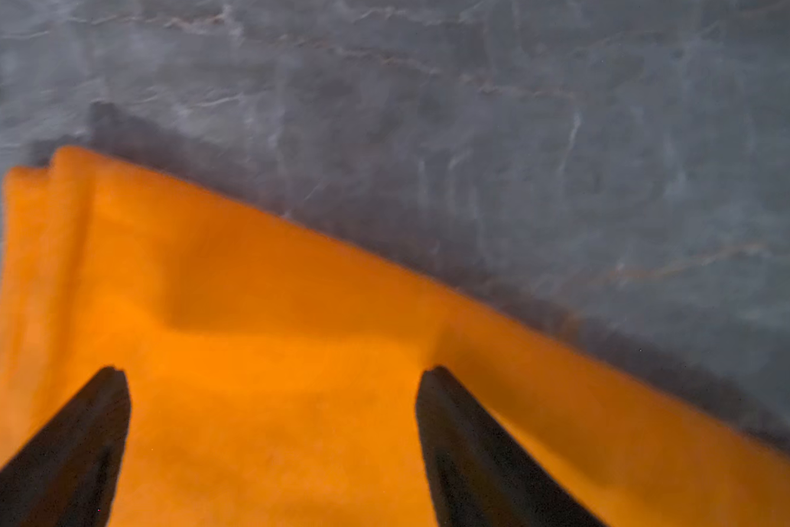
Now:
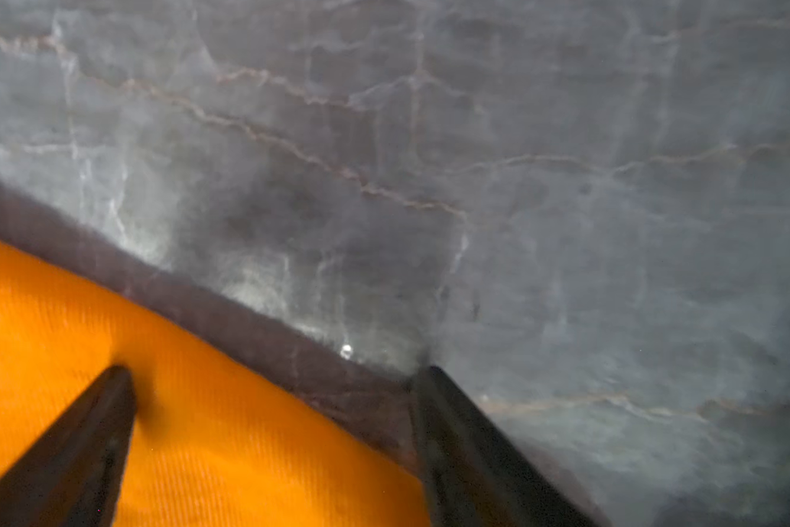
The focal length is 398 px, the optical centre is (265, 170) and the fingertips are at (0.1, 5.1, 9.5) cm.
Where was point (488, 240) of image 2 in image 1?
[598, 114]
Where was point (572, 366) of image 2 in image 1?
[700, 222]
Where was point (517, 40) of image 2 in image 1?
out of view
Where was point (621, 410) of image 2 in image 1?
[759, 260]
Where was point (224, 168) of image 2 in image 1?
[362, 92]
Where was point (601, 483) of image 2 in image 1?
[757, 342]
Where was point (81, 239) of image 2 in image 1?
[248, 173]
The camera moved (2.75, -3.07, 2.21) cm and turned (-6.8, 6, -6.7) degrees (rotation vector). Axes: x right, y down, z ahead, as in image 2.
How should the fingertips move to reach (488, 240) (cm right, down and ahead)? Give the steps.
Same point in image 1: (598, 114)
Lens distortion: small
Corrected for the turn = (598, 114) rotated by (6.8, -6, 6.7) degrees = (544, 106)
Shift in y = 106 - 240 = -134 px
Pixels from centre = 106 - 170 = -64 px
Depth = (focal length * move down - pixels from centre * move ahead) / shift = (398 * (-3.07) - (-64) * 2.21) / (-134) = (-1221.86 - (-141.44)) / (-134) = -1080.42 / (-134) = 8.1 cm
Right of the camera = (x - centre x) * depth / focal length = (488 - 265) * 8.1 / 398 = 4.5 cm
Down from the camera = (y - centre y) * depth / focal length = (240 - 170) * 8.1 / 398 = 1.4 cm
From the fingertips = (right, down, depth) - fingertips = (4.5, 1.4, 8.1) - (0.1, 5.1, 9.5) = (4.4, -3.7, -1.4) cm
If I closed now, would that point be between the fingertips? no
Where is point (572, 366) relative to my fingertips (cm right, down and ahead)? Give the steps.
Same point in image 1: (700, 222)
Lens distortion: small
Corrected for the turn = (700, 222) rotated by (6.8, -6, 6.7) degrees = (607, 214)
Shift in y = 214 - 366 = -152 px
Pixels from centre = 214 - 170 = 44 px
Depth = (focal length * move down - pixels from centre * move ahead) / shift = (398 * (-3.07) - 44 * 2.21) / (-152) = (-1221.86 - 97.24) / (-152) = -1319.1 / (-152) = 8.7 cm
Right of the camera ≈ 6.7 cm
Down from the camera ≈ 4.0 cm
From the fingertips = (right, down, depth) - fingertips = (6.7, 4.0, 8.7) - (0.1, 5.1, 9.5) = (6.6, -1.1, -0.8) cm
If I closed now, would that point be between the fingertips? no
